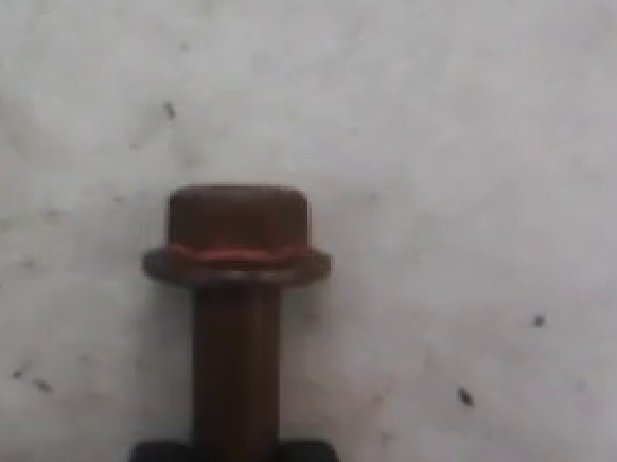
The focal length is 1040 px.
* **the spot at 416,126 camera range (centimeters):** 11.9
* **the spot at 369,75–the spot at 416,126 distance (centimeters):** 0.8
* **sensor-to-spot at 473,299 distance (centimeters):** 12.1
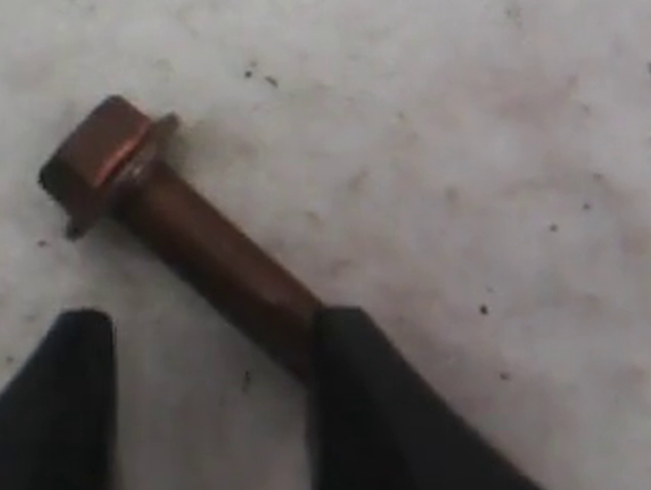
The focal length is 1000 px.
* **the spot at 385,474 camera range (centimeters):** 8.8
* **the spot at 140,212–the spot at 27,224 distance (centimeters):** 1.8
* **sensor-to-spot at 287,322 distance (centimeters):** 12.7
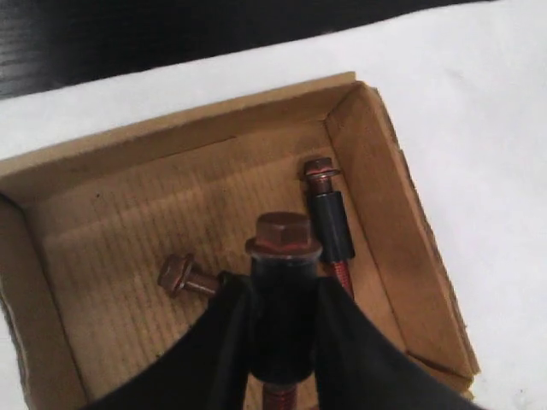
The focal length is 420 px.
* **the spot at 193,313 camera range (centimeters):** 19.4
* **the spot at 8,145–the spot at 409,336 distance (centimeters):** 20.2
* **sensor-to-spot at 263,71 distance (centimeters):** 22.1
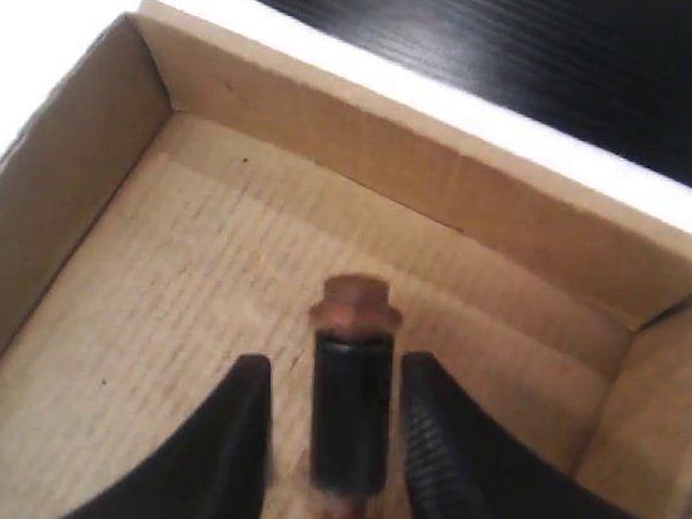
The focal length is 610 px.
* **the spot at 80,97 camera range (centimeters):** 15.3
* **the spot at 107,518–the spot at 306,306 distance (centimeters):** 10.3
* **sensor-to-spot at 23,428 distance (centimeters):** 16.1
